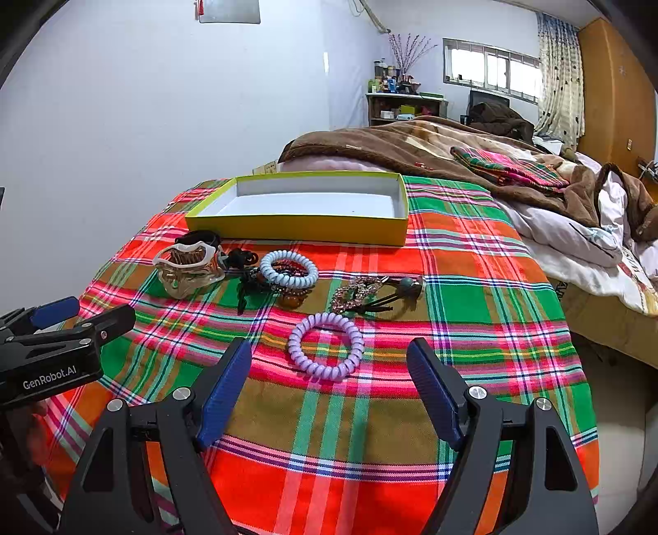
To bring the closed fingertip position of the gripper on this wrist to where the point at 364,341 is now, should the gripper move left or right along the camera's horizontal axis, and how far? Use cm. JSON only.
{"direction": "right", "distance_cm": 2.6}

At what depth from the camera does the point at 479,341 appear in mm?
162

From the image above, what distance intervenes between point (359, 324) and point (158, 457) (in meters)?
0.179

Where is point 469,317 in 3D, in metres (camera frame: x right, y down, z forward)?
(0.115, 0.033, 0.181)

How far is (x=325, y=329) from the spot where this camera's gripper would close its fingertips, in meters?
0.058

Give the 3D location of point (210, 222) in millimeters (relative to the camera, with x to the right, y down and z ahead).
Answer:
(-151, -70, 297)

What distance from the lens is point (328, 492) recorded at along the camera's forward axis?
0.098m

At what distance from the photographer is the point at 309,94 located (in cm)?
135.5

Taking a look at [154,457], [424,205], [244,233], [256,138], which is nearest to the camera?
[154,457]

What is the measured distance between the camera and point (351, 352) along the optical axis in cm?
16.4

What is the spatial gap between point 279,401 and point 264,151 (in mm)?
1391

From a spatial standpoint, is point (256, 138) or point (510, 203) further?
point (256, 138)

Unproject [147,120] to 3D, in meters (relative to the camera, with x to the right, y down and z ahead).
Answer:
(-0.703, -0.606, 0.657)

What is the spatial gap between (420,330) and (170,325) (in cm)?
21.4

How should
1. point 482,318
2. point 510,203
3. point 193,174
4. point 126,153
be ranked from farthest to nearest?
point 193,174, point 126,153, point 510,203, point 482,318

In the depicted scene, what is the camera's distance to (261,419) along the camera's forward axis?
0.435 ft

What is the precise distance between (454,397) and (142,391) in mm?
204

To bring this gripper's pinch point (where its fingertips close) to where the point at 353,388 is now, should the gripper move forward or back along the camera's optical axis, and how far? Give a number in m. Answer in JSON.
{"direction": "forward", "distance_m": 0.019}

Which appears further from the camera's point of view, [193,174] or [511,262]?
[193,174]

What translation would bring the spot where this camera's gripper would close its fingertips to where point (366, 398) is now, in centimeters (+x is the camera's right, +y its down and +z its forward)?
(2.3, 3.9, 1.3)

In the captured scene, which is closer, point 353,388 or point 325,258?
point 353,388

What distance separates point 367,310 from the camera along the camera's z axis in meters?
0.194

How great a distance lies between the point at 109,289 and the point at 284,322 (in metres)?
0.257

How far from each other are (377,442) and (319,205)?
30.2 centimetres

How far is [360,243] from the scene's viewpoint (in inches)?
10.58

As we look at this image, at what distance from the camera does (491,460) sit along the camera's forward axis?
1.61 inches

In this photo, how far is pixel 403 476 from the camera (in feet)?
0.334
